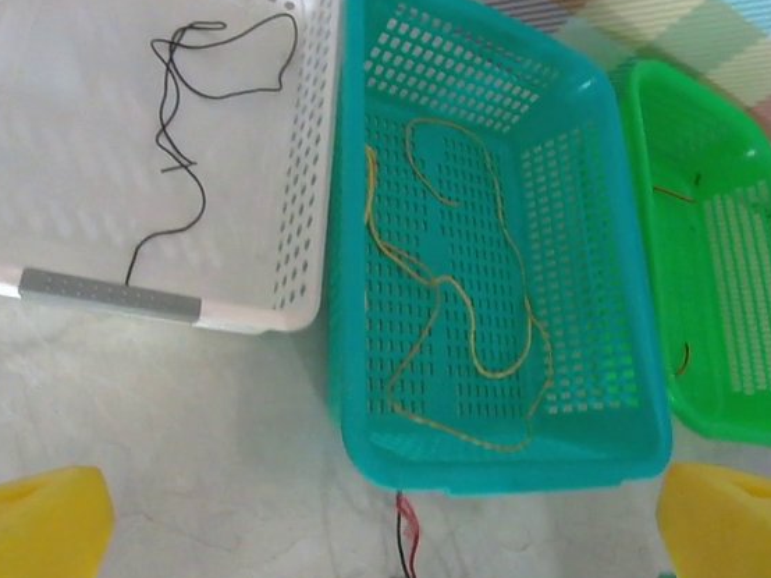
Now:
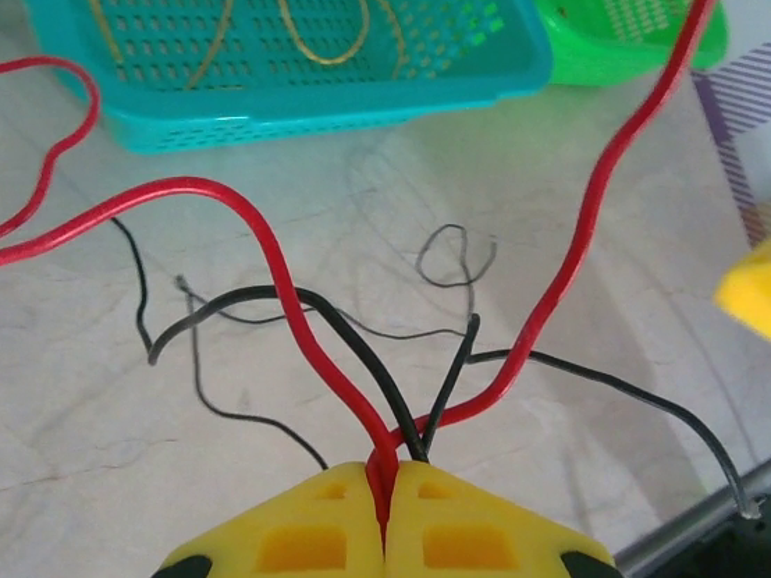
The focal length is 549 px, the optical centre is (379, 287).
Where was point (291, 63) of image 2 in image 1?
[463, 368]
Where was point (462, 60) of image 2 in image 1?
[597, 413]
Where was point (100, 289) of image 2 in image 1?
[284, 531]
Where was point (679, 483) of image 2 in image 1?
out of view
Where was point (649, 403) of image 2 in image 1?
out of view
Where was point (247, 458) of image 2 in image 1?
out of view
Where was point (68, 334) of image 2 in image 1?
[253, 564]
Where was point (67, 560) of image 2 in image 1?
out of view
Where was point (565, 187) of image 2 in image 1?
[653, 511]
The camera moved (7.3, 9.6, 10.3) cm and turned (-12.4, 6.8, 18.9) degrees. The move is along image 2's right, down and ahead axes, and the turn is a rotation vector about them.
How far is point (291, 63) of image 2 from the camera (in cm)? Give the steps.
Match in image 1: (463, 368)
Lens distortion: small
Without the rotation = (463, 368) rotated by (12.4, -6.8, -18.9) degrees = (400, 230)
Parallax in y = 230 - 63 = 167 px
Pixels from centre = 230 - 287 = -57 px
Depth = (focal length · move down - pixels from centre · move ahead) / parallax = (549 · 9.6 - (-57) · 10.3) / 167 = (5270.4 - (-587.1)) / 167 = 5857.5 / 167 = 35.1 cm
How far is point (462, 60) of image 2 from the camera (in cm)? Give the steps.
Match in image 1: (597, 413)
Lens distortion: small
Without the rotation = (597, 413) rotated by (12.4, -6.8, -18.9) degrees = (532, 229)
Parallax in y = 229 - 60 = 169 px
Pixels from centre = 229 - 287 = -58 px
Depth = (focal length · move down - pixels from centre · move ahead) / parallax = (549 · 9.6 - (-58) · 10.3) / 169 = (5270.4 - (-597.4)) / 169 = 5867.8 / 169 = 34.7 cm
